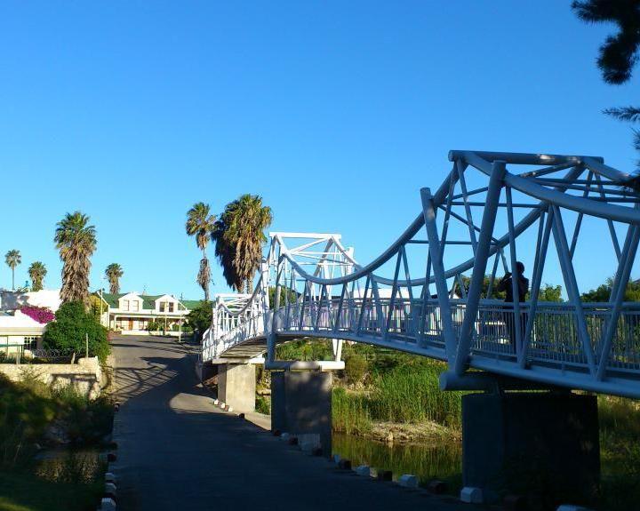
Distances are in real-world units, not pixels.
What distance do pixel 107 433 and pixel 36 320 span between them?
100 feet

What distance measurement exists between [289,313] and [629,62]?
24.1 m

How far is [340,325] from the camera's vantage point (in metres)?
26.2

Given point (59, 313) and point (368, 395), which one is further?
point (59, 313)

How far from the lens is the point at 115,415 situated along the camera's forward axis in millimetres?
37344

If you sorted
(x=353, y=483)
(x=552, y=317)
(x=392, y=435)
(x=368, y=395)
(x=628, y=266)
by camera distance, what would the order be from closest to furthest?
1. (x=628, y=266)
2. (x=552, y=317)
3. (x=353, y=483)
4. (x=392, y=435)
5. (x=368, y=395)

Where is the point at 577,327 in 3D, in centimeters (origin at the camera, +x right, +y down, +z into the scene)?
(371, 104, 1203)

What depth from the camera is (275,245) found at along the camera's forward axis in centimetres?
4322

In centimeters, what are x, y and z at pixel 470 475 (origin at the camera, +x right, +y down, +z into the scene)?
(265, 386, 1468)

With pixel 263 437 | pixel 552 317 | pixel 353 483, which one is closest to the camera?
pixel 552 317

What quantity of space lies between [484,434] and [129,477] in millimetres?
8093

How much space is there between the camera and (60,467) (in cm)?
2119

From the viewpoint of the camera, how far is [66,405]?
33.8 metres

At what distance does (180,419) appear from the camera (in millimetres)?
36844

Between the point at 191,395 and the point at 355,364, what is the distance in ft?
33.7

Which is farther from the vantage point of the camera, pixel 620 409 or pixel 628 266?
pixel 620 409

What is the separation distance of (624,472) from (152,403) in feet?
102

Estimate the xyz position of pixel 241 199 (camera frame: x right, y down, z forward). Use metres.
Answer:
(-6.08, -4.33, 64.56)

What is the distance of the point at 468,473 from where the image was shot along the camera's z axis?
1473 cm

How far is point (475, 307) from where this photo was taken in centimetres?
1345

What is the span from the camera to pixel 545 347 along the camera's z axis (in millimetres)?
12852

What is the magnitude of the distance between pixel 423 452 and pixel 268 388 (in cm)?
2299
